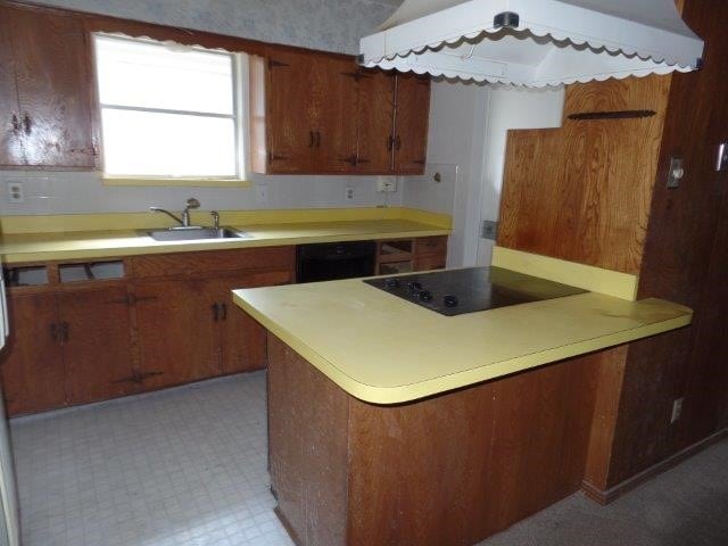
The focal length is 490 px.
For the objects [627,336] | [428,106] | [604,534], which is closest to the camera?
[627,336]

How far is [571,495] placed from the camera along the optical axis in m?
2.09

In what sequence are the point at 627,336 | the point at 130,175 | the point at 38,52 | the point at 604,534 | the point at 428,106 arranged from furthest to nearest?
the point at 428,106
the point at 130,175
the point at 38,52
the point at 604,534
the point at 627,336

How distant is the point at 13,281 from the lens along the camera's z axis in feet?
8.21

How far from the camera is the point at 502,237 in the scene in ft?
7.98

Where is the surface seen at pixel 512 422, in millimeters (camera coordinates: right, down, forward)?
(525, 529, 1746)

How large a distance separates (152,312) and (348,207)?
5.93 feet

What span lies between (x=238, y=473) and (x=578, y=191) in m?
1.94

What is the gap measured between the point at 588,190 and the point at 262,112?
2.15 m

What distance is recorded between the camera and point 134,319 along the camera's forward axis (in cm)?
272

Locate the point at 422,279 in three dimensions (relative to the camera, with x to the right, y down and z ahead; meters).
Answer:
(0.25, 0.03, 2.15)

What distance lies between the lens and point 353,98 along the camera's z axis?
3555 millimetres

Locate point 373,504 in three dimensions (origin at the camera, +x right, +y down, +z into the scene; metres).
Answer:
(0.03, 0.68, 1.45)

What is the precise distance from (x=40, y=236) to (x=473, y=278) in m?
2.42

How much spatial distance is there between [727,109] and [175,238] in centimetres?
298

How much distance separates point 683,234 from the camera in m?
2.01

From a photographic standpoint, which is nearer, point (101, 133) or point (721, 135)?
point (721, 135)

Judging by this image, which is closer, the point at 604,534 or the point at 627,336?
the point at 627,336

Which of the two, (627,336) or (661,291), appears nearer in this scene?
(627,336)

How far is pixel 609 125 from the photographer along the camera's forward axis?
76.2 inches

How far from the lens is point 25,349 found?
247 cm

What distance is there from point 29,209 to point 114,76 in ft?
3.08

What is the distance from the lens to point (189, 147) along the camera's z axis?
336 centimetres
